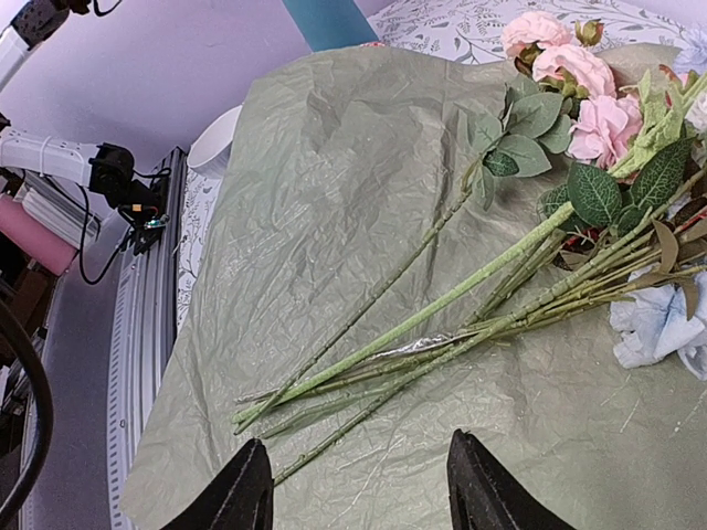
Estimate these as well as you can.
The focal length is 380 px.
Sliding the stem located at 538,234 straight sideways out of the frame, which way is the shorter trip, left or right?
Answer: Right.
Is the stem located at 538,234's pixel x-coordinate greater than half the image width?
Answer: Yes.
